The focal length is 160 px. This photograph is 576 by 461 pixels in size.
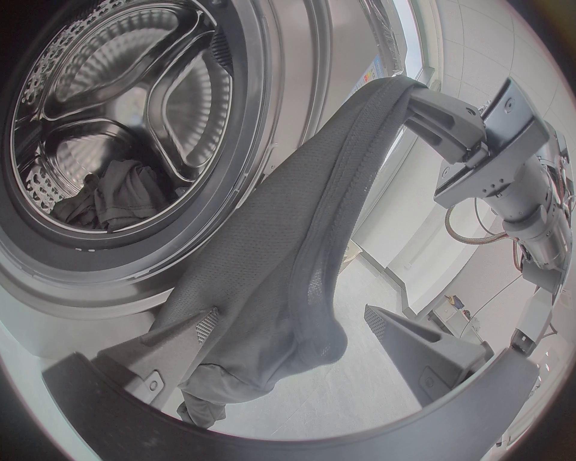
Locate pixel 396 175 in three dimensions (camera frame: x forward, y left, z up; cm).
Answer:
(178.4, -147.9, 74.4)

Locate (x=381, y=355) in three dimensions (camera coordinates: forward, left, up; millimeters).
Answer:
(643, -530, -708)

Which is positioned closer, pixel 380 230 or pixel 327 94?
pixel 327 94

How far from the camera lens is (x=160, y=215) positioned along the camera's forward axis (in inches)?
7.36

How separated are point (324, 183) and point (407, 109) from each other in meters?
0.08

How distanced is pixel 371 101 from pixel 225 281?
132mm

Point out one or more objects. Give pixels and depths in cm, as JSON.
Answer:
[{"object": "cloth", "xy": [269, 257], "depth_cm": 8.7}]

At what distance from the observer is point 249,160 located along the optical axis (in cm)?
15.0

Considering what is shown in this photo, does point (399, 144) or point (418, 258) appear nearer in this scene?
point (399, 144)

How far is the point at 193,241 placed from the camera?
0.16 meters

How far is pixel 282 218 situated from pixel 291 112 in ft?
0.43

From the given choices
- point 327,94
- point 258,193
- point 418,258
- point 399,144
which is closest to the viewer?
point 258,193

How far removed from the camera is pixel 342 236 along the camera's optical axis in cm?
8.2

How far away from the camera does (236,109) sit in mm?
116

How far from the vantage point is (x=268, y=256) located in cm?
8.7

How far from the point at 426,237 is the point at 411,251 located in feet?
0.96

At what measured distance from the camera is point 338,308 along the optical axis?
33.35 inches

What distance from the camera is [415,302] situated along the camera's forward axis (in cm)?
122.4
